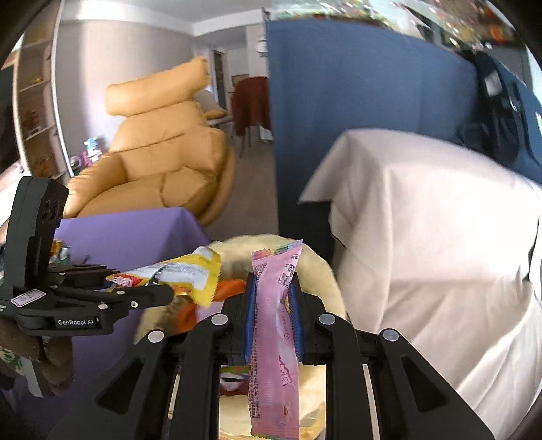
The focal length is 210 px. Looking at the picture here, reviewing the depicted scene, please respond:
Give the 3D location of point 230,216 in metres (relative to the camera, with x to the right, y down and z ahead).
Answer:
(-0.268, -0.079, 1.383)

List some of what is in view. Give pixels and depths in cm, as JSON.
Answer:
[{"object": "white sheet", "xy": [423, 236], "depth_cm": 23.0}, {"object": "tan armchair", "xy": [163, 158], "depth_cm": 88.1}, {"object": "bin", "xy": [325, 271], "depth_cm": 22.7}, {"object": "long pink wrapper", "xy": [274, 338], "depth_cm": 8.5}, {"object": "blue partition", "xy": [339, 84], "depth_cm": 35.3}]

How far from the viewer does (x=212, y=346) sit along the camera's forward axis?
61 millimetres

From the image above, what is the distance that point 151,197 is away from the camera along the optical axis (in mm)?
595

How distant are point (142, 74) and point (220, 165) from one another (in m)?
3.046

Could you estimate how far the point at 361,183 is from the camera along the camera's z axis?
265mm

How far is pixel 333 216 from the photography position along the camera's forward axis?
0.364 metres

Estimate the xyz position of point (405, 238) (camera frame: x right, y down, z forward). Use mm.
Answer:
(171, 12, 227)

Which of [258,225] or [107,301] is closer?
[107,301]

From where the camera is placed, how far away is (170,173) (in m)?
0.756

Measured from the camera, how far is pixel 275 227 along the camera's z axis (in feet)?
4.115

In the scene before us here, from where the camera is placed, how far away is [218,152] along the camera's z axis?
608mm

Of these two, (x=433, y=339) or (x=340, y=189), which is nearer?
(x=433, y=339)

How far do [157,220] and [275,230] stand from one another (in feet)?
2.873

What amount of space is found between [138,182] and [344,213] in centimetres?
77.8

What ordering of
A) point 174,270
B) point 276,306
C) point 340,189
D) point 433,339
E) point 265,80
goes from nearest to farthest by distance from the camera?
point 276,306 → point 174,270 → point 433,339 → point 340,189 → point 265,80

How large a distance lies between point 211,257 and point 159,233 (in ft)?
0.828

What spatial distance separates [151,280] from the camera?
146 millimetres
